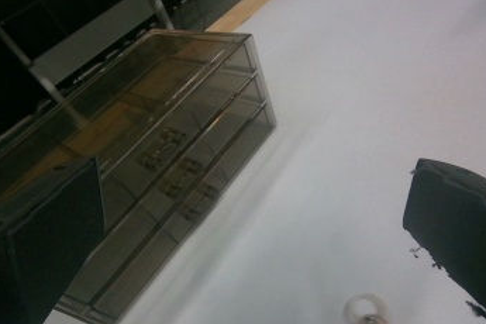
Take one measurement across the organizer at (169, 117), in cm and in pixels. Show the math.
True span ~ 16.8 cm
Opposite edges: (76, 91), (200, 220)
Apparent span = sqrt((200 - 76)**2 + (220 - 91)**2) = 179 px
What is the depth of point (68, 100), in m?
0.283
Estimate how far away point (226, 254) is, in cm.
24.3
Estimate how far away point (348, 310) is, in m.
0.192
